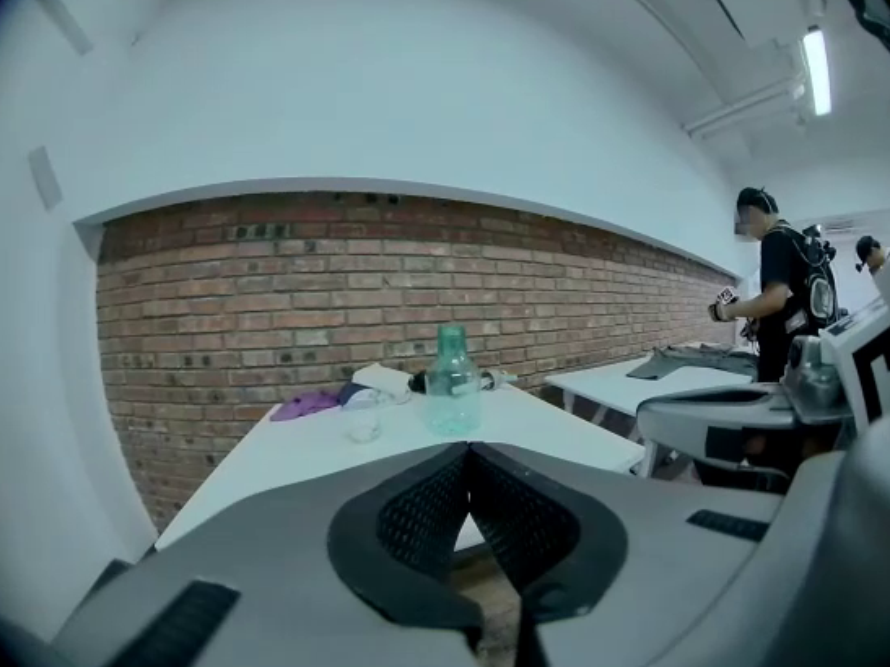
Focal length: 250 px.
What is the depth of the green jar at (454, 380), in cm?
54.3
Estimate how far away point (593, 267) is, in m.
1.137
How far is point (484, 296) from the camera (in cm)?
91.3
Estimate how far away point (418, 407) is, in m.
0.660
